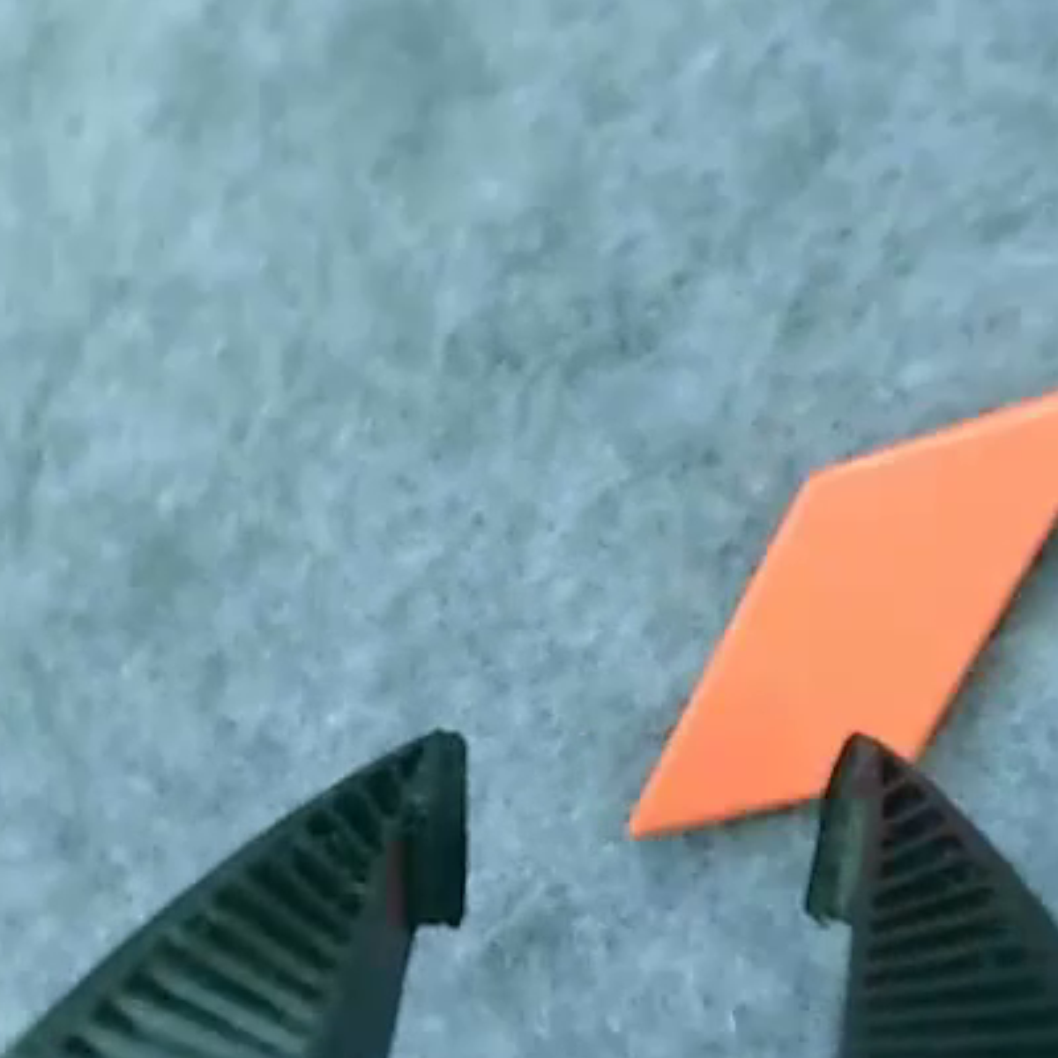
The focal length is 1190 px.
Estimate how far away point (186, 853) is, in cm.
17.3
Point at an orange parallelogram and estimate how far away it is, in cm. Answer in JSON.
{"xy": [903, 546], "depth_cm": 13.2}
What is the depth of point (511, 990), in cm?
16.3
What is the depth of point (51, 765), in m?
0.176
